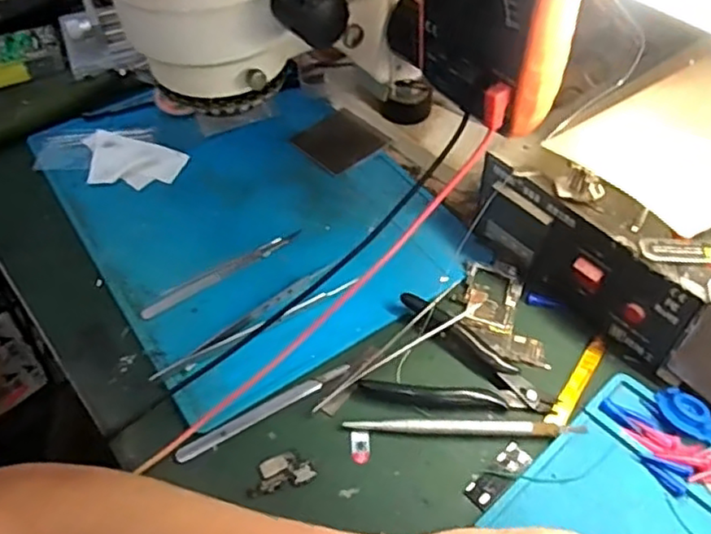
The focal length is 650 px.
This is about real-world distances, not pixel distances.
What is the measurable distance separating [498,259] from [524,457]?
0.495ft

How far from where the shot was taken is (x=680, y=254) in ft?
1.196

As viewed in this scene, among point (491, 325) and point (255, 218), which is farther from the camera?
point (255, 218)

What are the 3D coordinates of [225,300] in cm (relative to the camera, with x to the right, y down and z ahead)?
(-9.2, 2.4, 45.9)

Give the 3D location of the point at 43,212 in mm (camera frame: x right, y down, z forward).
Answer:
(-250, -44, 518)

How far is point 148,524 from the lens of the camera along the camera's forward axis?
1.015 feet

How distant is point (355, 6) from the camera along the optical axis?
432mm

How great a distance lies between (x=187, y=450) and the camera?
1.272ft

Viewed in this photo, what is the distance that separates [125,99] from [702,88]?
1.573 ft

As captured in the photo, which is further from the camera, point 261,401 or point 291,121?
point 291,121

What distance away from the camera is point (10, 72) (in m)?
0.605

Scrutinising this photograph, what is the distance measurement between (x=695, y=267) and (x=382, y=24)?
0.252 m

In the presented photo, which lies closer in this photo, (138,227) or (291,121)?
(138,227)

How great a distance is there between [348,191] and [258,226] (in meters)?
0.081

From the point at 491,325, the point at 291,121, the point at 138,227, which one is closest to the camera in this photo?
the point at 491,325

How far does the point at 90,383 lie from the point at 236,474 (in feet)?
0.380

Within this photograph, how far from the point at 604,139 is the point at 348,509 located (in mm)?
274

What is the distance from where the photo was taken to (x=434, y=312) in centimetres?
42.9

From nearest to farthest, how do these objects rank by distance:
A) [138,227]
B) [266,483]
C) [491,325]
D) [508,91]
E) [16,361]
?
1. [508,91]
2. [266,483]
3. [491,325]
4. [138,227]
5. [16,361]

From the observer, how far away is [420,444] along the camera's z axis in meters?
0.391

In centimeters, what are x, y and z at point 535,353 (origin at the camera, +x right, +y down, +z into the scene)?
(11.9, 5.7, 42.8)

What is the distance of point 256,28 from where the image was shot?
0.366 meters

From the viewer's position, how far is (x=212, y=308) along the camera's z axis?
1.492 ft
